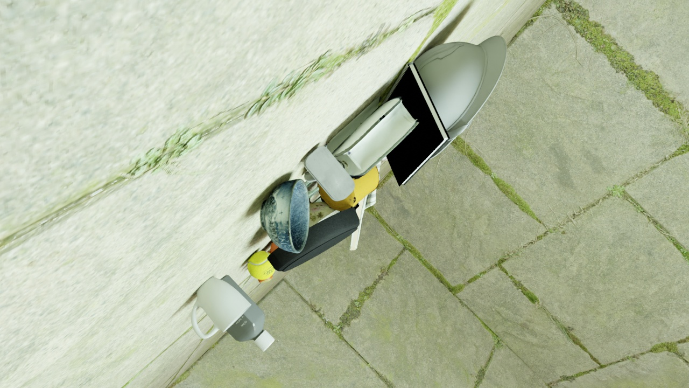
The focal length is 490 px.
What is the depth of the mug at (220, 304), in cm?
93.5
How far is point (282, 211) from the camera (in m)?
0.737
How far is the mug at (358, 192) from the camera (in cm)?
103.8
